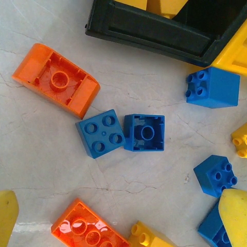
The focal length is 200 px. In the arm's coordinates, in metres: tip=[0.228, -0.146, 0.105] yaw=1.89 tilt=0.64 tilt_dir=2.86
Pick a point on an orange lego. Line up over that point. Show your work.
Orange lego: at (85, 231)
Spot straight below the gripper: (77, 170)
Error right in the picture ~ 0.005 m
Error up in the picture ~ -0.049 m
Picture right, in the arm's axes = (cos(yaw), sin(yaw)) = (cos(1.89), sin(1.89)) = (-0.314, 0.949)
Picture up, in the arm's axes = (-sin(yaw), cos(yaw)) = (-0.949, -0.314)
Move = error right * picture right + error up * picture up = 0.005 * (-0.314, 0.949) + (-0.049) * (-0.949, -0.314) = (0.045, 0.020) m
New position = tip + move = (0.228, -0.146) + (0.045, 0.020) = (0.273, -0.126) m
Length of the move = sqrt(0.045**2 + 0.020**2) = 0.049 m
Lined up to begin with (within 0.02 m)? 0.049 >= 0.02, so no
